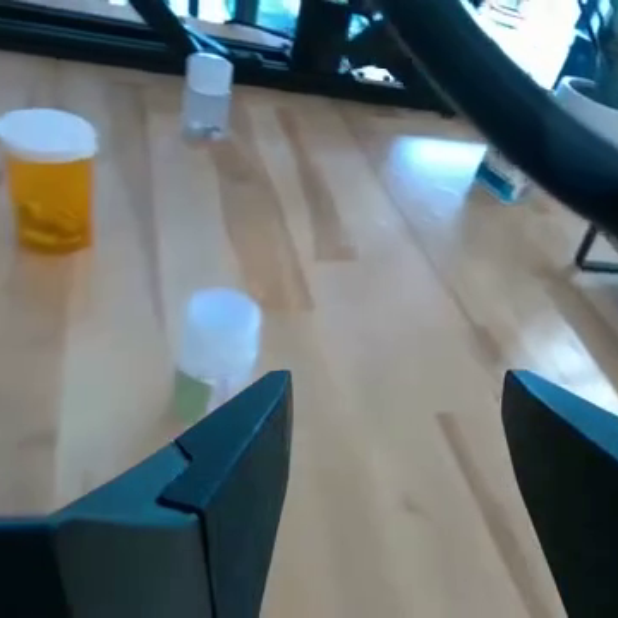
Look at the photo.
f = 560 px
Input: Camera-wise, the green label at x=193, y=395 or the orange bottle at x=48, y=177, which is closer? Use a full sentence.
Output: Of the green label at x=193, y=395 and the orange bottle at x=48, y=177, the shallower in depth is the green label.
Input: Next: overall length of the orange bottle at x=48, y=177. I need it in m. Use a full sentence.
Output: The longest measurement of the orange bottle at x=48, y=177 is around 0.077 metres.
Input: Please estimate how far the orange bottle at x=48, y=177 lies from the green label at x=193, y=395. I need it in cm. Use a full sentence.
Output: As the crow flies, the orange bottle at x=48, y=177 to the green label at x=193, y=395 is 14.8 centimetres.
